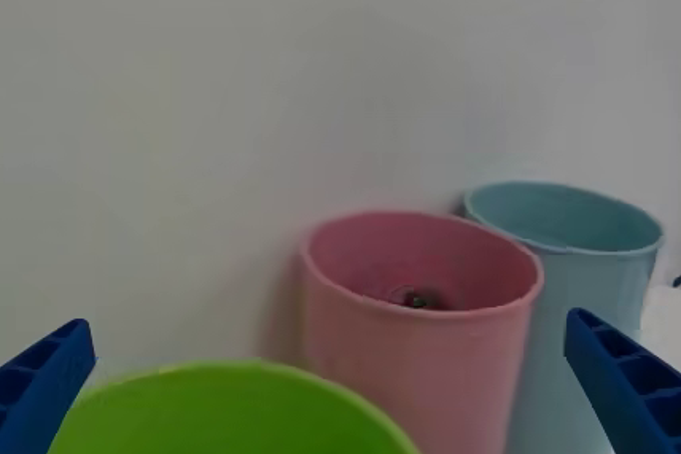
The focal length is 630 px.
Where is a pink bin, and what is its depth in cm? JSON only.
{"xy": [452, 378], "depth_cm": 37.3}
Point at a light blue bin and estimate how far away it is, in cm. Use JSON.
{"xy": [607, 257], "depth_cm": 45.9}
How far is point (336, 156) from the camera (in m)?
0.475
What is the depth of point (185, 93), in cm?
38.9
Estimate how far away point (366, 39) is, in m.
0.465
